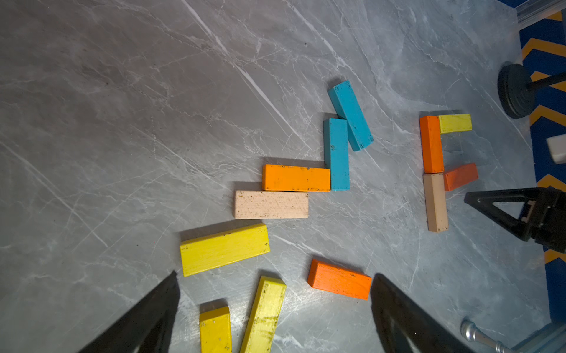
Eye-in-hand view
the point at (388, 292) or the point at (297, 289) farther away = The point at (297, 289)
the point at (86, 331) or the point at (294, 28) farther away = The point at (294, 28)
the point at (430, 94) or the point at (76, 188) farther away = The point at (430, 94)
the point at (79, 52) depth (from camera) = 7 inches
